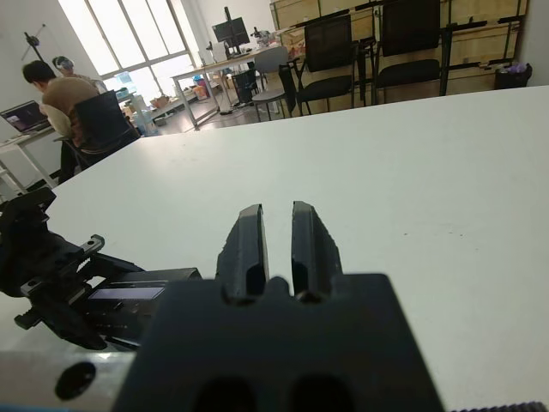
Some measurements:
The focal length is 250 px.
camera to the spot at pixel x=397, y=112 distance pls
53.5 cm.
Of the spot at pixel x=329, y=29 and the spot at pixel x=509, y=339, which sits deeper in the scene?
The spot at pixel x=329, y=29.
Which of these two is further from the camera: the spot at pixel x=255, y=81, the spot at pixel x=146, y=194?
The spot at pixel x=255, y=81.
